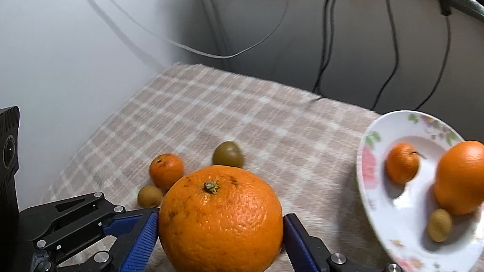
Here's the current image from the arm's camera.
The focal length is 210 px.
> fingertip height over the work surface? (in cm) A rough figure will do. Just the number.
6
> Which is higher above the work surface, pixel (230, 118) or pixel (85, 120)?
pixel (85, 120)
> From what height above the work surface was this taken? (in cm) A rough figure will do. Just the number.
18
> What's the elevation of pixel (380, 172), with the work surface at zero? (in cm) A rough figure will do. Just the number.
2
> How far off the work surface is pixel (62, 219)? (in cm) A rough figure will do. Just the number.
9
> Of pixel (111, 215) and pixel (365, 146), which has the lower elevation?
pixel (365, 146)
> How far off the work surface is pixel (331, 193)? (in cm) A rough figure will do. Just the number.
0
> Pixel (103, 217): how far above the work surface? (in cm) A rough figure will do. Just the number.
8
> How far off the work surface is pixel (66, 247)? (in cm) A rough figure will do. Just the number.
9
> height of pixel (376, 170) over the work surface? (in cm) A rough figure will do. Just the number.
2
